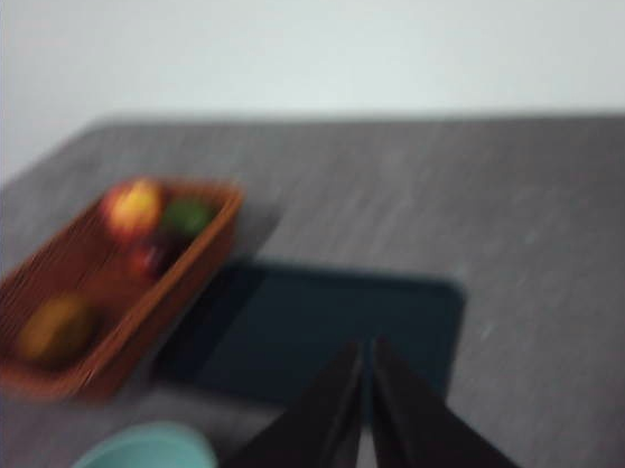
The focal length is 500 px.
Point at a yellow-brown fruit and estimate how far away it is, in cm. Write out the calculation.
Pixel: (53, 327)
Opposite edges: (39, 308), (72, 360)
Size in the image = sqrt((72 - 39)^2 + (360 - 308)^2) = 62 px
Actual size: about 5.9 cm
Depth = focal length * actual size / size in the image = 500 * 5.9 / 62 = 47.6 cm
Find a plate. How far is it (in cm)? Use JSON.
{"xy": [322, 329], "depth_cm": 47.5}
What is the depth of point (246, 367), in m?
0.456
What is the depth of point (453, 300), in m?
0.469
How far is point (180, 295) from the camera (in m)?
0.515
